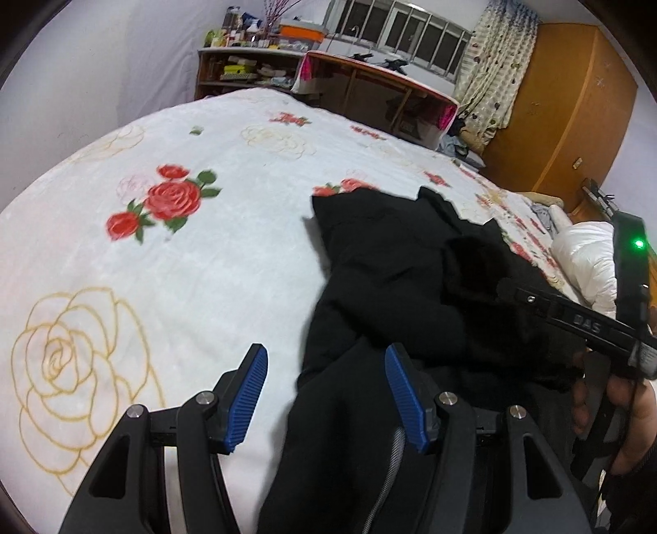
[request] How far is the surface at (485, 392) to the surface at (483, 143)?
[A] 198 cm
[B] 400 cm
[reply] A
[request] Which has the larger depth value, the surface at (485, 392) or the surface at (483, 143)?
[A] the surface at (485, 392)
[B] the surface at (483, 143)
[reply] B
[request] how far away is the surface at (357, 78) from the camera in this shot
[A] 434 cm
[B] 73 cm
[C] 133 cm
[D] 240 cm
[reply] C
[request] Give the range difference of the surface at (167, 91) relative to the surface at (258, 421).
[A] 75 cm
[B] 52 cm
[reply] A
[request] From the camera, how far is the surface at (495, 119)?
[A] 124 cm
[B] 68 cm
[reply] A
